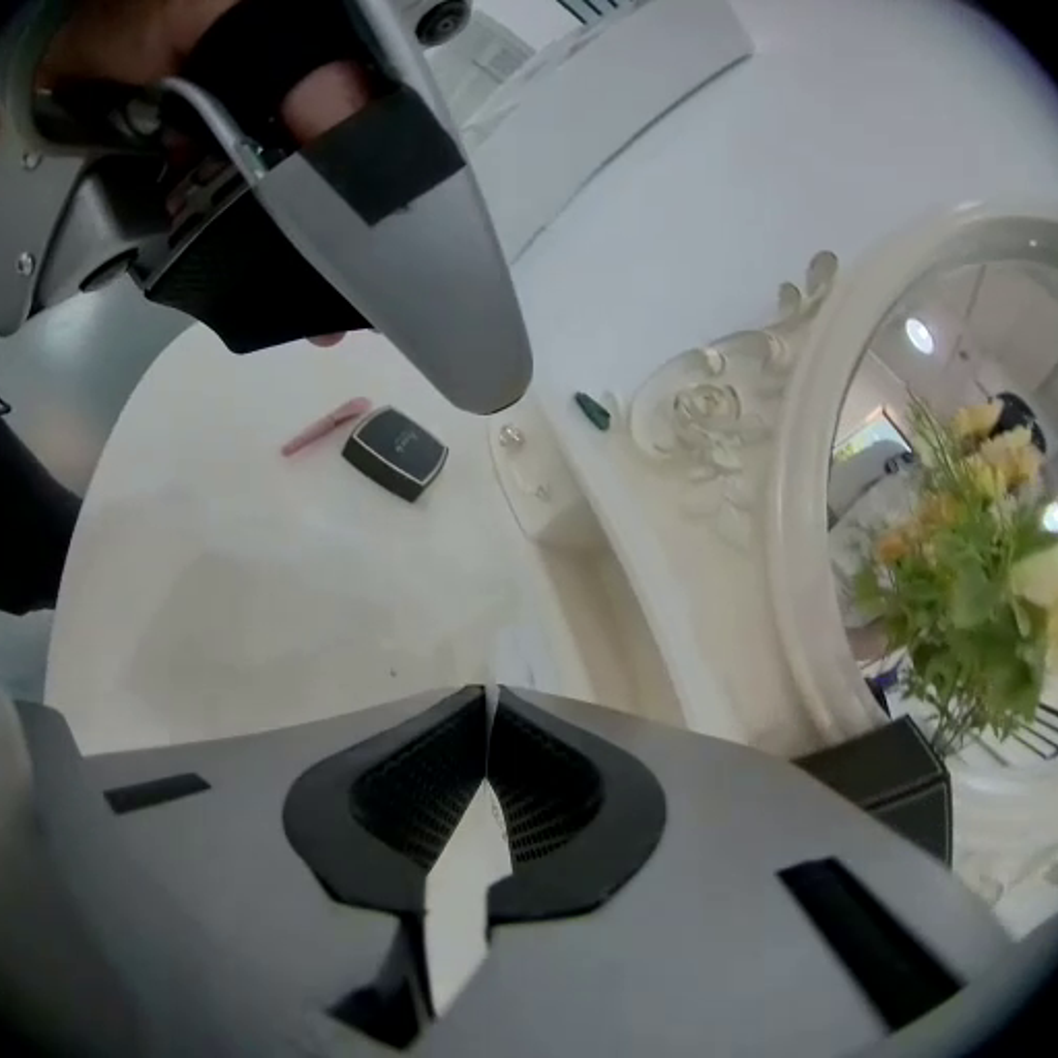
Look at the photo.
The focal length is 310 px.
Input: For a two-finger grasp, how wide is the compact (millimeters)? A rough figure will do. Return JSON.
Output: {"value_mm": 68}
Input: Tell me how far into the scene the pink stick sits, measured from the camera. Answer in millimeters. A rough figure will do. Return JSON.
Output: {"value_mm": 210}
